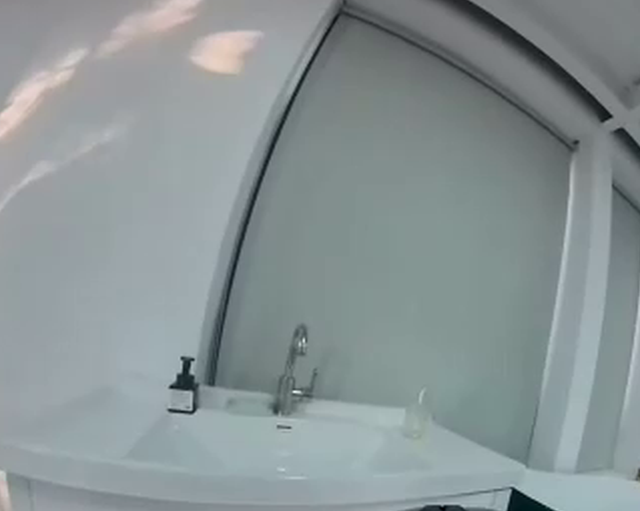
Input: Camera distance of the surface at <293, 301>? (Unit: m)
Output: 1.098 metres
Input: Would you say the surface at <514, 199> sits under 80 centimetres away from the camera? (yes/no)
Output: no
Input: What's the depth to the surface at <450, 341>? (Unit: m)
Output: 1.141 metres
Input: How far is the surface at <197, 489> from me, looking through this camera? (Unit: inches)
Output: 14.5 inches
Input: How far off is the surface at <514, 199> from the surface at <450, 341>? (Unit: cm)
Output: 83.7 centimetres
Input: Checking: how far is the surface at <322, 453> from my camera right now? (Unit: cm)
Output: 72.9 centimetres
